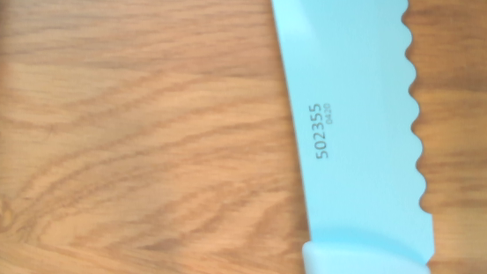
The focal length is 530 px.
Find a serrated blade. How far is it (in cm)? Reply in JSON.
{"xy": [340, 4], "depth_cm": 14.6}
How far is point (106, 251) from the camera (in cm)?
14.1
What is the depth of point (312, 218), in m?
0.14
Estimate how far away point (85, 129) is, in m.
0.14
